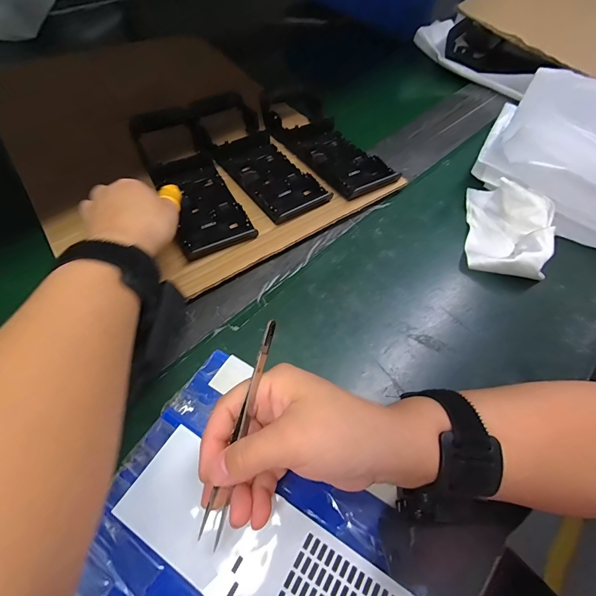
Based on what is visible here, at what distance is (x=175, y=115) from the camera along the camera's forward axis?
42.3 centimetres

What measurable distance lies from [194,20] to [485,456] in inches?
44.97

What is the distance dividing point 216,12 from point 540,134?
901 mm

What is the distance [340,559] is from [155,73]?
72.9cm

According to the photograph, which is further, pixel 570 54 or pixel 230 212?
pixel 570 54

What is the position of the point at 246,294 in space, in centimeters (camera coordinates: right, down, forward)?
(-5.0, -0.3, 32.2)

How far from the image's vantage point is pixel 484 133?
0.492m

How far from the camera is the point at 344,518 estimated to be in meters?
0.222

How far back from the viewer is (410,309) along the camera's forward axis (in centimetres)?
32.3

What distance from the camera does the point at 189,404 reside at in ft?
0.846

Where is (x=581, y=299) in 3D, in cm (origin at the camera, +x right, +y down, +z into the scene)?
(29.3, 0.2, 34.6)

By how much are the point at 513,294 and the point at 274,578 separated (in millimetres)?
329

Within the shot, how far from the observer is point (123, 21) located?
33.60 inches

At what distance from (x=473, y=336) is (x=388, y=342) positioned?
8.5 cm

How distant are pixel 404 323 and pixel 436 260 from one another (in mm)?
96

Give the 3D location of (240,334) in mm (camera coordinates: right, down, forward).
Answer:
(-52, 33, 300)

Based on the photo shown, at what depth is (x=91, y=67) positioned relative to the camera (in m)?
0.553

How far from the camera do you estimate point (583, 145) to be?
335 millimetres

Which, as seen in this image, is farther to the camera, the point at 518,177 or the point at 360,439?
the point at 518,177

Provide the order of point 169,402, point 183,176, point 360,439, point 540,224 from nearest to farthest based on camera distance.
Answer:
point 360,439 → point 169,402 → point 540,224 → point 183,176

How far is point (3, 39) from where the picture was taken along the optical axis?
638 mm

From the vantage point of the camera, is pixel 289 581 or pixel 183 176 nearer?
pixel 289 581

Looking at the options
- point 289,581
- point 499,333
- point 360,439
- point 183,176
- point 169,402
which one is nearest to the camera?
point 360,439
